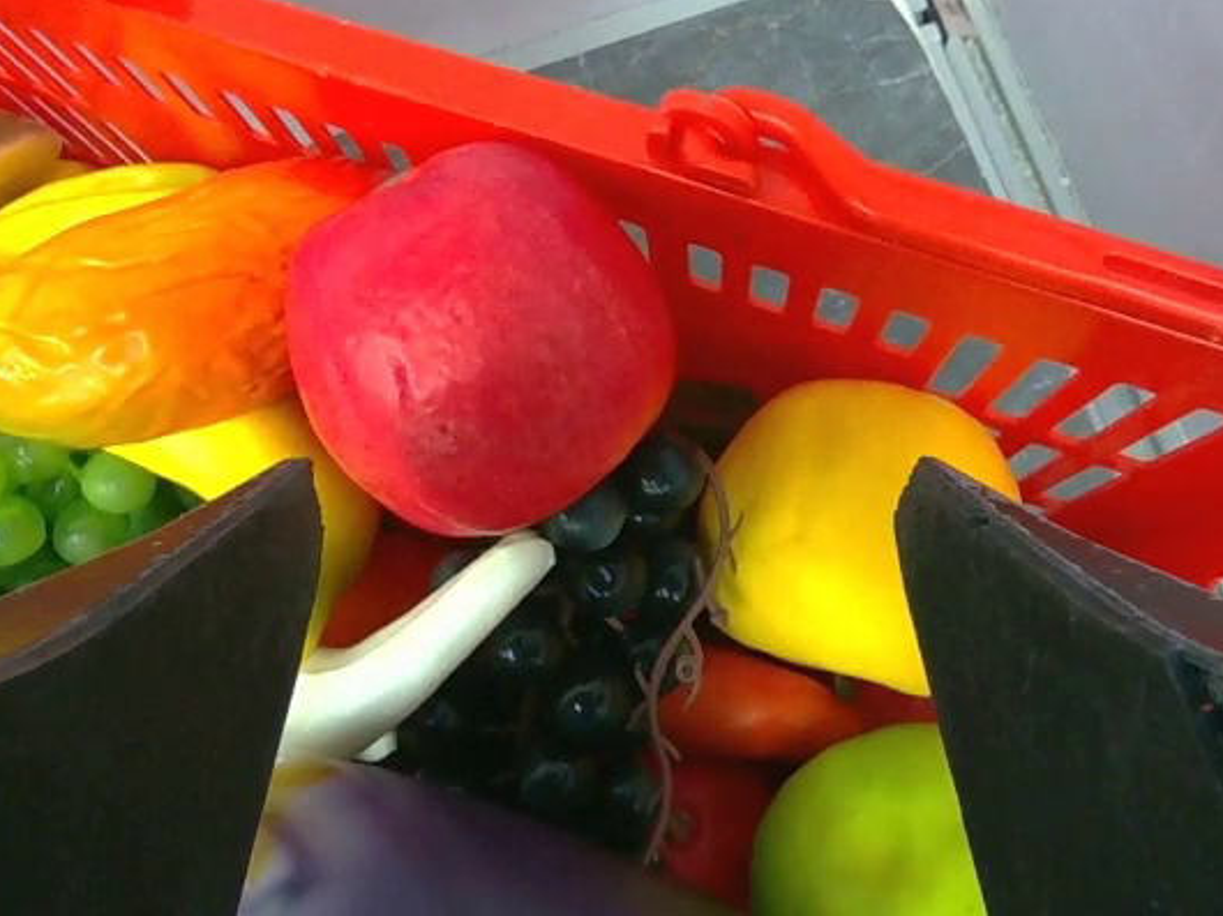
the red apple located at (x=483, y=340) width (real): 2.7 inches.
the purple eggplant located at (x=381, y=845) camera distance: 6.6 inches.
foreground pick, the red apple located at (x=483, y=340) vs the green apple located at (x=864, y=845): The red apple.
